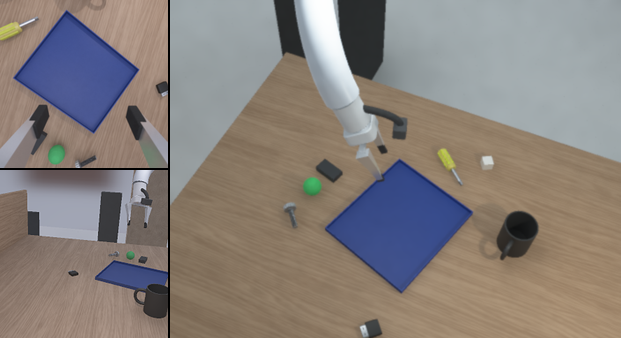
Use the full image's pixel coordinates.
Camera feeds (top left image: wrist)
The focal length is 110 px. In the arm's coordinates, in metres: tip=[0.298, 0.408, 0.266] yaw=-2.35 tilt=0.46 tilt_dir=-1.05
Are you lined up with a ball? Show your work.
Ball: pixel (56, 154)
Where the gripper would land: (78, 90)
Offset right in the picture ≈ -0.053 m
Offset up in the picture ≈ -0.153 m
Picture right, in the arm's axes = (cos(yaw), sin(yaw)) = (cos(-2.35), sin(-2.35)) = (-0.703, -0.711)
Picture up, in the arm's axes = (-sin(yaw), cos(yaw)) = (0.711, -0.703)
Move = offset right × picture right + offset up × picture up = -0.053 × (-0.703, -0.711) + (-0.153) × (0.711, -0.703) = (-0.072, 0.145) m
Goal = tip + move = (0.298, 0.408) + (-0.072, 0.145) = (0.226, 0.553) m
Length of the move = √((-0.072)² + 0.145²) = 0.162 m
Lined up (within 0.02 m)? 0.162 ≥ 0.02, so no
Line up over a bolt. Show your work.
Bolt: pixel (86, 162)
Where the gripper would land: (78, 90)
Offset right in the picture ≈ 0.024 m
Offset up in the picture ≈ -0.195 m
Picture right, in the arm's axes = (cos(yaw), sin(yaw)) = (cos(-2.35), sin(-2.35)) = (-0.703, -0.711)
Picture up, in the arm's axes = (-sin(yaw), cos(yaw)) = (0.711, -0.703)
Move = offset right × picture right + offset up × picture up = 0.024 × (-0.703, -0.711) + (-0.195) × (0.711, -0.703) = (-0.156, 0.120) m
Goal = tip + move = (0.298, 0.408) + (-0.156, 0.120) = (0.142, 0.528) m
Length of the move = √((-0.156)² + 0.120²) = 0.197 m
Lined up before the move (within 0.02 m)? 0.197 ≥ 0.02, so no
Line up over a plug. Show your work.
Plug: pixel (163, 88)
Where the gripper would land: (78, 90)
Offset right in the picture ≈ 0.255 m
Offset up in the picture ≈ 0.006 m
Picture right, in the arm's axes = (cos(yaw), sin(yaw)) = (cos(-2.35), sin(-2.35)) = (-0.703, -0.711)
Picture up, in the arm's axes = (-sin(yaw), cos(yaw)) = (0.711, -0.703)
Move = offset right × picture right + offset up × picture up = 0.255 × (-0.703, -0.711) + 0.006 × (0.711, -0.703) = (-0.175, -0.186) m
Goal = tip + move = (0.298, 0.408) + (-0.175, -0.186) = (0.123, 0.222) m
Length of the move = √((-0.175)² + (-0.186)²) = 0.255 m
Lined up before the move (within 0.02 m)? 0.255 ≥ 0.02, so no
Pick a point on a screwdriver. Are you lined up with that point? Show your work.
Screwdriver: pixel (12, 29)
Where the gripper would land: (78, 90)
Offset right in the picture ≈ -0.160 m
Offset up in the picture ≈ 0.150 m
Picture right, in the arm's axes = (cos(yaw), sin(yaw)) = (cos(-2.35), sin(-2.35)) = (-0.703, -0.711)
Picture up, in the arm's axes = (-sin(yaw), cos(yaw)) = (0.711, -0.703)
Move = offset right × picture right + offset up × picture up = -0.160 × (-0.703, -0.711) + 0.150 × (0.711, -0.703) = (0.219, 0.008) m
Goal = tip + move = (0.298, 0.408) + (0.219, 0.008) = (0.517, 0.416) m
Length of the move = √(0.219² + 0.008²) = 0.219 m
Lined up (within 0.02 m)? 0.219 ≥ 0.02, so no
